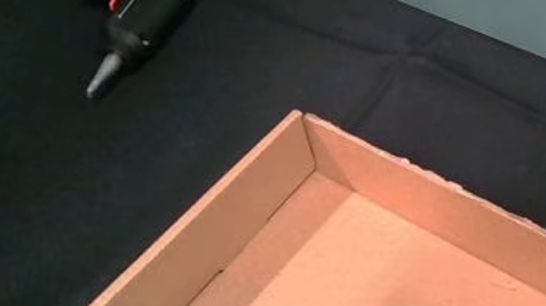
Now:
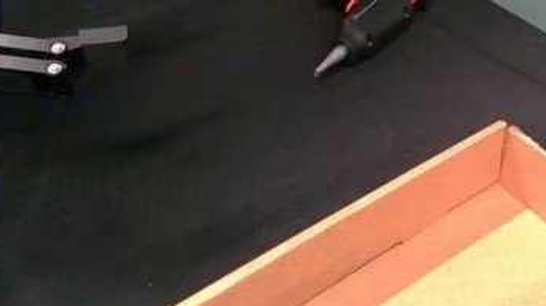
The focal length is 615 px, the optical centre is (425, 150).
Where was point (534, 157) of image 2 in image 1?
[340, 142]
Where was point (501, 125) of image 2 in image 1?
[297, 115]
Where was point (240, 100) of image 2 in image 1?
[4, 147]
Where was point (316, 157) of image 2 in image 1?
[109, 194]
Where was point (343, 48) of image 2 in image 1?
[114, 57]
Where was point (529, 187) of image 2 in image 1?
[347, 170]
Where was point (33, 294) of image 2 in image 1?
out of view
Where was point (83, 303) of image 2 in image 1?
out of view
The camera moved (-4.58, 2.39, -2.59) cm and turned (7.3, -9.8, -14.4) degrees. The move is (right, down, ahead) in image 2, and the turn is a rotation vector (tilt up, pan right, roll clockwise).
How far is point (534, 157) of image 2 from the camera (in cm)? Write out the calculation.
In image 1: (340, 142)
Lens distortion: small
With the camera's turn undone = (340, 142) rotated by (-7.3, 9.8, 14.4) degrees = (439, 212)
Disparity in x = 439 - 534 = -95 px
Pixels from centre = 439 - 425 = 14 px
Depth = (focal length * move right - pixels from centre * move ahead) / disparity = (615 * (-4.58) - 14 * (-2.59)) / (-95) = (-2816.7 - (-36.26)) / (-95) = -2780.44 / (-95) = 29.3 cm
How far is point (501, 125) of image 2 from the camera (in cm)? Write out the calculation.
In image 1: (297, 115)
Lens distortion: small
With the camera's turn undone = (297, 115) rotated by (-7.3, 9.8, 14.4) degrees = (406, 176)
Disparity in x = 406 - 501 = -95 px
Pixels from centre = 406 - 425 = -19 px
Depth = (focal length * move right - pixels from centre * move ahead) / disparity = (615 * (-4.58) - (-19) * (-2.59)) / (-95) = (-2816.7 - 49.21) / (-95) = -2865.91 / (-95) = 30.2 cm
